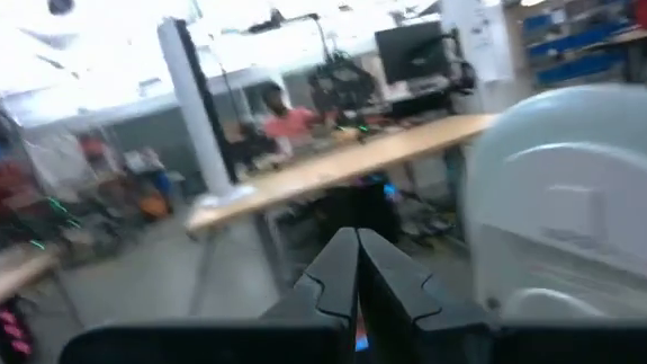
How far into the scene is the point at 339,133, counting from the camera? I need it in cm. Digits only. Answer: 286.5
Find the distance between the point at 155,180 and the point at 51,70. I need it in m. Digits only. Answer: 1.585
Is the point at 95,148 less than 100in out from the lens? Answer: no
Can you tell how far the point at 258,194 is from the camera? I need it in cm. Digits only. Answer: 184.4
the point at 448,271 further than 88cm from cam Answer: yes
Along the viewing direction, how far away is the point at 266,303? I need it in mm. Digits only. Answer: 2362
